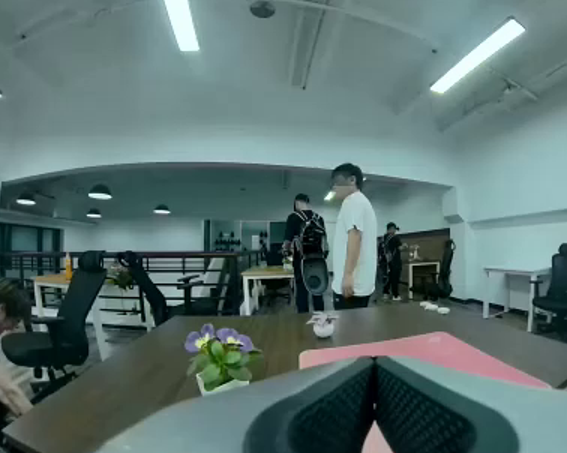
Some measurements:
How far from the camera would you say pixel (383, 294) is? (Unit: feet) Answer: 13.1
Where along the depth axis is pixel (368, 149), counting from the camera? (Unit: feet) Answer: 9.8
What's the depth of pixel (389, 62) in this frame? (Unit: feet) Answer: 7.5
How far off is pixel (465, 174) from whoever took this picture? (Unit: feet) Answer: 9.1
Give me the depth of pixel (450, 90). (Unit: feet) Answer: 7.4
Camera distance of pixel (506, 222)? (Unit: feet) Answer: 6.9
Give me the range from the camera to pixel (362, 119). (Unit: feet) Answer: 9.9
